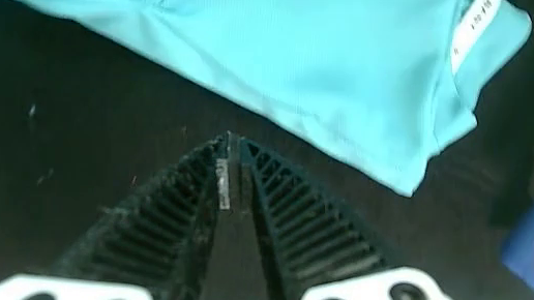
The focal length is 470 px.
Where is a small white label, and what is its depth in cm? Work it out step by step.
Pixel: (471, 29)
Edges: (459, 22), (481, 35)
Apparent size = √((481 - 459)² + (35 - 22)²) = 26 px
True size ≈ 1.3 cm
Distance = focal length × true size / apparent size = 470 × 1.3 / 26 = 23.5 cm
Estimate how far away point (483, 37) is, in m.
0.225
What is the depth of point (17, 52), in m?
0.220
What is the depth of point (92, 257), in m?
0.085
